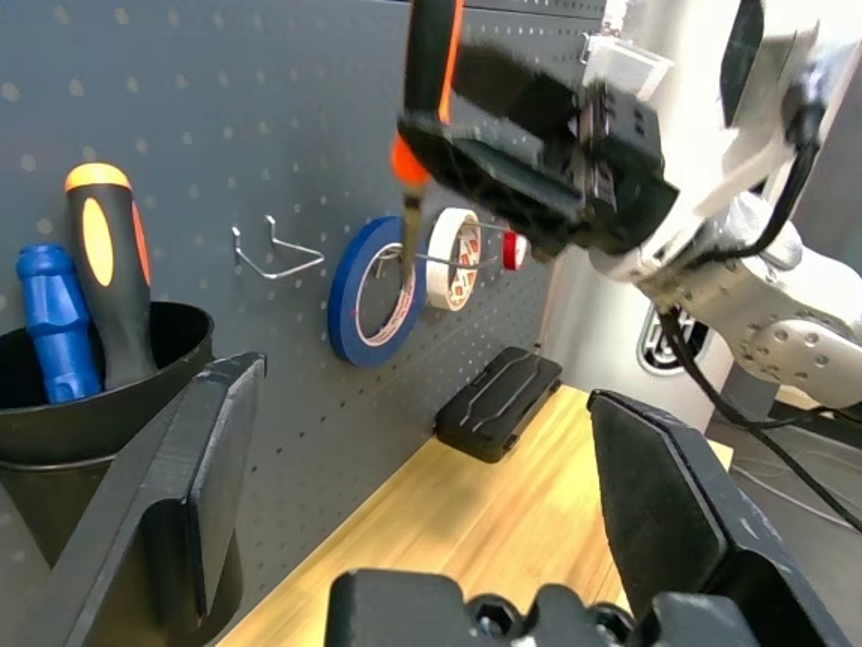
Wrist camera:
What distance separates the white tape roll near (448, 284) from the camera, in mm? 505 millimetres from the camera.
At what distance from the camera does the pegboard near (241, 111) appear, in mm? I'd say 303 millimetres.
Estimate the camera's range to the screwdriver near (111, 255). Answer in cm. I'd estimate 22.0 centimetres.
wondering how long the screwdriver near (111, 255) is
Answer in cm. around 8.5 centimetres
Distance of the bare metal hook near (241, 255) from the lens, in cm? Estimated at 32.6 centimetres.
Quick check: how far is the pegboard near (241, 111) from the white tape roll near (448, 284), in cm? Around 24.5 centimetres.
